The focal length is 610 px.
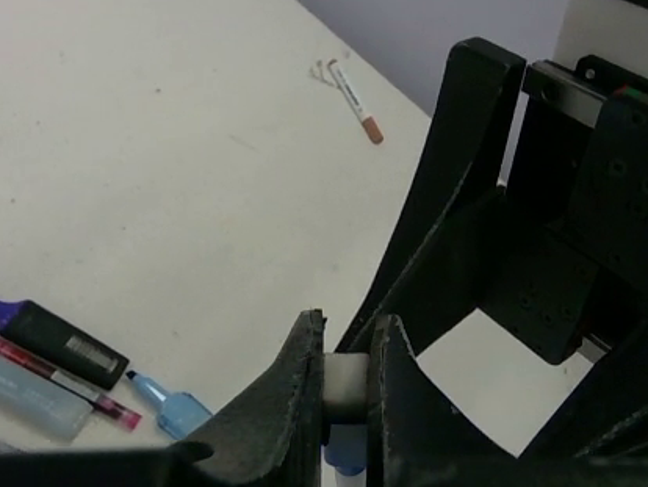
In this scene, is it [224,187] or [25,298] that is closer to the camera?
[25,298]

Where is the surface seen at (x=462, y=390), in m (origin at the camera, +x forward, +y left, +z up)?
(0.537, -0.124, -0.130)

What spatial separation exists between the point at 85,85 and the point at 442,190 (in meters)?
0.458

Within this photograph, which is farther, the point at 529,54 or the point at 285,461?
the point at 529,54

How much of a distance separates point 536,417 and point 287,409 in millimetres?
527

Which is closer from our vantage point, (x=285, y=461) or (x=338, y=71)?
(x=285, y=461)

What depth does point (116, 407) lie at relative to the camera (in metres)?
0.397

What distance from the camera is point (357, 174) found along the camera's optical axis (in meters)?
0.637

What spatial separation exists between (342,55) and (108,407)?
0.511 meters

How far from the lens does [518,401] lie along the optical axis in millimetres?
557

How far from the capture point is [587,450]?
0.439 ft

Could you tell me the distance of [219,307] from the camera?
47.6 cm

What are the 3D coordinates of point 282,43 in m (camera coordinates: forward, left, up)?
(0.709, 0.047, 0.233)

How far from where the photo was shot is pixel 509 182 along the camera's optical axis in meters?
0.189

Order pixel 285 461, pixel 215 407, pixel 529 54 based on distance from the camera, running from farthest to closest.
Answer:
pixel 529 54 → pixel 215 407 → pixel 285 461

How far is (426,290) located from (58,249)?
0.341 meters

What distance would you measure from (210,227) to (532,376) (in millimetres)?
337

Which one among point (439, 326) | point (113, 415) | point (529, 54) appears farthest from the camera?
point (529, 54)

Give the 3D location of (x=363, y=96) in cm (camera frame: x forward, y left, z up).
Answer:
(72.2, -4.8, 17.6)

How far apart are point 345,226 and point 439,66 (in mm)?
316

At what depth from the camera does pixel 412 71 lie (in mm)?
801

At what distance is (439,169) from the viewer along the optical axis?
0.557 ft

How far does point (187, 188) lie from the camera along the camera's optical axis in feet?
1.729
